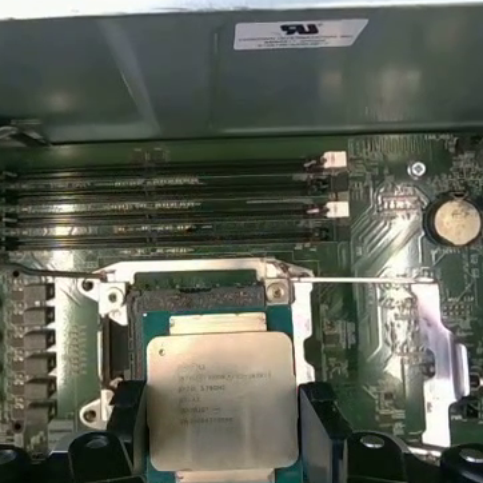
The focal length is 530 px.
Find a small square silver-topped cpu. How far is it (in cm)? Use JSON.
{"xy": [220, 387], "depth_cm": 15.3}
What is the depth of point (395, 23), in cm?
12.0
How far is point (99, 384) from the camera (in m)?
0.23
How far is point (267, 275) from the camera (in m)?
0.23
